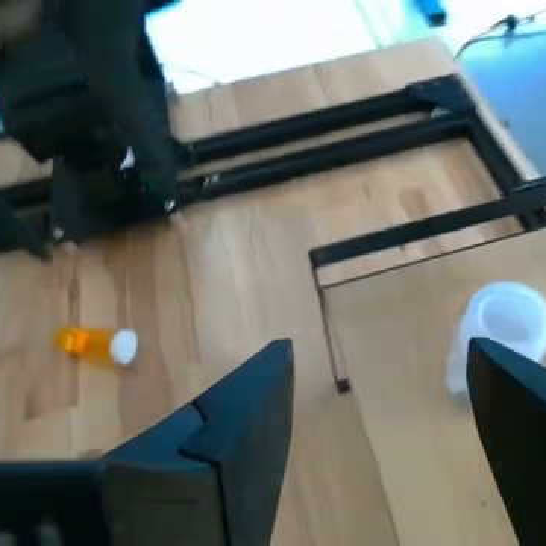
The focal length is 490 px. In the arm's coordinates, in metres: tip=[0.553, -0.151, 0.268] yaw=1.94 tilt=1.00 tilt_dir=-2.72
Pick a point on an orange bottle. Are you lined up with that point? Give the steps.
Orange bottle: pixel (94, 343)
Spot straight below the gripper: (389, 485)
Offset right in the picture ≈ -0.239 m
Offset up in the picture ≈ 0.145 m
Picture right, in the arm's axes = (cos(yaw), sin(yaw)) = (cos(1.94), sin(1.94)) = (-0.361, 0.933)
Picture up, in the arm's axes = (-sin(yaw), cos(yaw)) = (-0.933, -0.361)
Move = offset right · picture right + offset up · picture up = -0.239 · (-0.361, 0.933) + 0.145 · (-0.933, -0.361) = (-0.049, -0.275) m
Goal = tip + move = (0.553, -0.151) + (-0.049, -0.275) = (0.504, -0.426) m
Length of the move = √((-0.049)² + (-0.275)²) = 0.279 m
Lined up (within 0.02 m)? 0.279 ≥ 0.02, so no
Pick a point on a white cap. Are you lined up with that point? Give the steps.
White cap: pixel (125, 342)
Spot straight below the gripper: (389, 485)
Offset right in the picture ≈ -0.209 m
Offset up in the picture ≈ 0.142 m
Picture right, in the arm's axes = (cos(yaw), sin(yaw)) = (cos(1.94), sin(1.94)) = (-0.361, 0.933)
Picture up, in the arm's axes = (-sin(yaw), cos(yaw)) = (-0.933, -0.361)
Move = offset right · picture right + offset up · picture up = -0.209 · (-0.361, 0.933) + 0.142 · (-0.933, -0.361) = (-0.057, -0.246) m
Goal = tip + move = (0.553, -0.151) + (-0.057, -0.246) = (0.496, -0.397) m
Length of the move = √((-0.057)² + (-0.246)²) = 0.253 m
Lined up (within 0.02 m)? 0.253 ≥ 0.02, so no
